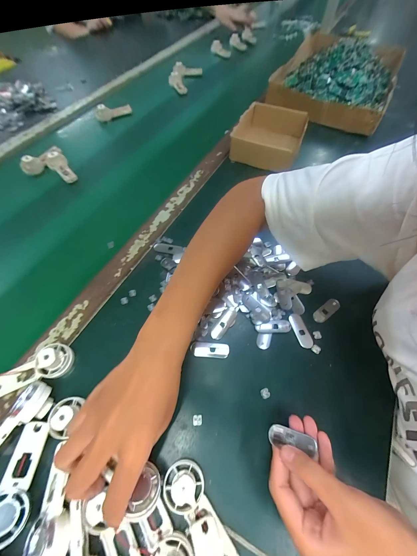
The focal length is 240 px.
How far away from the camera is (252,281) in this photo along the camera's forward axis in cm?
36.9

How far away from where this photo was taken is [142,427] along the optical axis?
0.207 meters

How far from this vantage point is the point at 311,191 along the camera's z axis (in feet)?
0.851

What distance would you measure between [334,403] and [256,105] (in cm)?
58.8

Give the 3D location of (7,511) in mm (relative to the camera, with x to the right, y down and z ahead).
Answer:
(-180, 209, 212)

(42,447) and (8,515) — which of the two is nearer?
(8,515)

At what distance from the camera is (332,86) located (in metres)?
0.583

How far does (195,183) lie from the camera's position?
19.38 inches

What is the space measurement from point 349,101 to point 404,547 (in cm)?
78.2

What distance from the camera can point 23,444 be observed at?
0.801 feet

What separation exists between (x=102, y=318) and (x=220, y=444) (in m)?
0.221

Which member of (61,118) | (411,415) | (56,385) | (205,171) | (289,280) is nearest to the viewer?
(411,415)

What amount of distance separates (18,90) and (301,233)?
2.697 feet

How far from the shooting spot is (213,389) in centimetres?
29.3

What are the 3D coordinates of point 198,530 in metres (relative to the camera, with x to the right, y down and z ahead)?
(-0.009, 0.230, 0.216)

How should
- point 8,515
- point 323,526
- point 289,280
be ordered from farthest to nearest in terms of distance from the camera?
point 289,280 > point 8,515 > point 323,526

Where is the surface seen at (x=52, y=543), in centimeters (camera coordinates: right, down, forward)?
(-13.2, 22.5, 20.1)

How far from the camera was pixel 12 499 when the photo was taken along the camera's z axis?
21.7 centimetres

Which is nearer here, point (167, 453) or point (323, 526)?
point (323, 526)

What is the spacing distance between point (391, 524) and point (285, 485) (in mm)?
73

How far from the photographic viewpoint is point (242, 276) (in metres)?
0.370

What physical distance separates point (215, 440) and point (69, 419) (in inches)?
6.28

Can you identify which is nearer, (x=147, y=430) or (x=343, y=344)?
(x=147, y=430)
